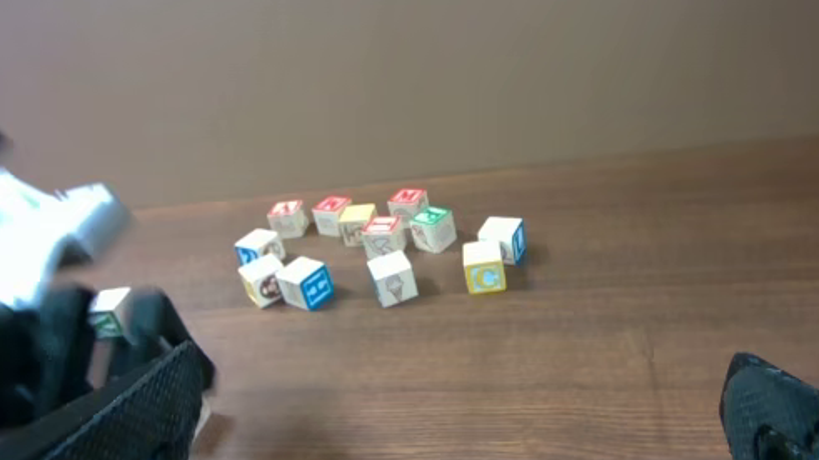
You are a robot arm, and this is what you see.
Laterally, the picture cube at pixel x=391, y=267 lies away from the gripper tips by 58 mm to the left.
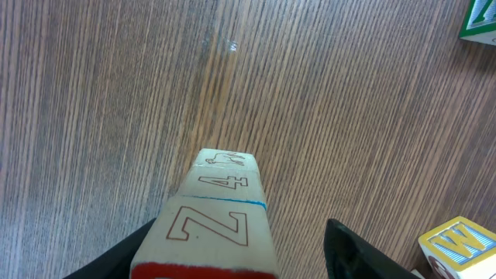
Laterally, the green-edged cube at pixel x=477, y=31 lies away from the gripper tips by 112 mm to the right.
